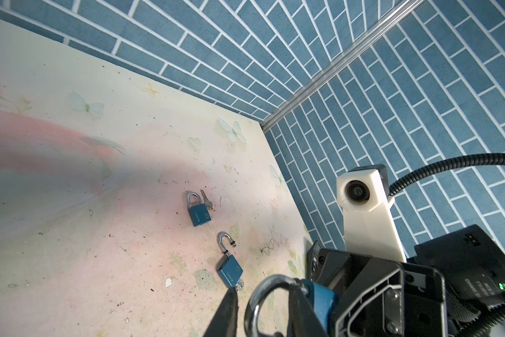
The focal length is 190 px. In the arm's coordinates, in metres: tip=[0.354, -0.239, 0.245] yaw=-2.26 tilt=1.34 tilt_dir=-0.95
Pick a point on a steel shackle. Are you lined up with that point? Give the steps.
Steel shackle: at (256, 303)
Spot straight below the gripper: (260, 293)
Gap right in the image ≈ -0.013 m
Gap up in the image ≈ -0.007 m
Image right, in the arm's axes = (cos(yaw), sin(yaw)) = (cos(-2.26), sin(-2.26)) = (-0.636, -0.772)
Image up, in the arm's axes = (-sin(yaw), cos(yaw)) = (0.772, -0.636)
Move = gap right × image right + gap up × image up = -0.013 × (-0.636, -0.772) + (-0.007) × (0.772, -0.636) = (0.003, 0.014) m
Target = tip + move = (0.354, -0.239) + (0.003, 0.014) = (0.357, -0.225) m
Distance to move = √(0.003² + 0.014²) = 0.014 m
Lined up (within 0.02 m)? 0.014 < 0.02, so yes
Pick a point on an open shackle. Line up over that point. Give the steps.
Open shackle: at (220, 243)
Spot straight below the gripper: (260, 293)
Gap right in the image ≈ 0.131 m (as if seen from straight overhead; perspective puts the point's pixel left of the landing spot)
Gap up in the image ≈ 0.155 m
Image right, in the arm's axes = (cos(yaw), sin(yaw)) = (cos(-2.26), sin(-2.26)) = (-0.636, -0.772)
Image up, in the arm's axes = (-sin(yaw), cos(yaw)) = (0.772, -0.636)
Move = gap right × image right + gap up × image up = 0.131 × (-0.636, -0.772) + 0.155 × (0.772, -0.636) = (0.036, -0.200) m
Target = tip + move = (0.354, -0.239) + (0.036, -0.200) = (0.390, -0.439) m
Distance to move = √(0.036² + (-0.200)²) = 0.203 m
Lined up already (within 0.02 m)? 0.203 ≥ 0.02, so no
